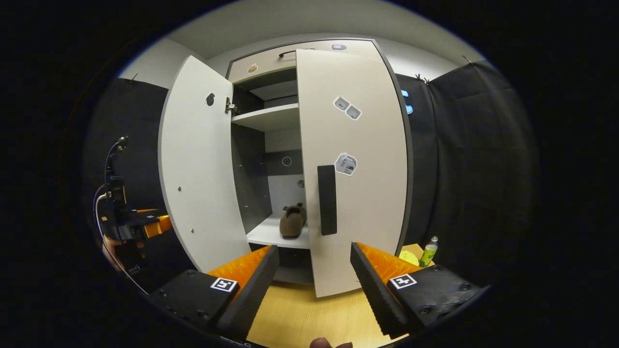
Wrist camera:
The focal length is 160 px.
> Please tell me the depth of pixel (401, 226) as seen from the camera. Reply in plain English.
The depth of pixel (401, 226) is 35.7 cm.
> Pixel (340, 221) is how far from the camera? Reply in plain English.
The distance between the camera and pixel (340, 221) comes out to 34.5 cm.
> Between pixel (410, 148) and pixel (363, 163), what's the distance? Reply in plain English.
The distance from pixel (410, 148) to pixel (363, 163) is 14.3 cm.
